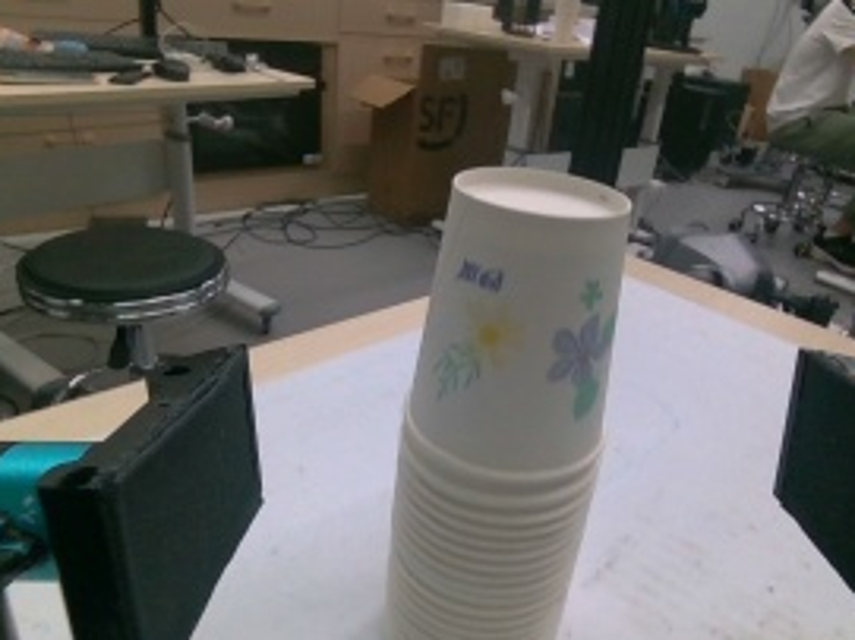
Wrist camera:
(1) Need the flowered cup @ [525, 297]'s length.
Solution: It measures roughly 0.090 m.
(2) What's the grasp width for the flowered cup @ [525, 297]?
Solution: Approximately 0.056 m.
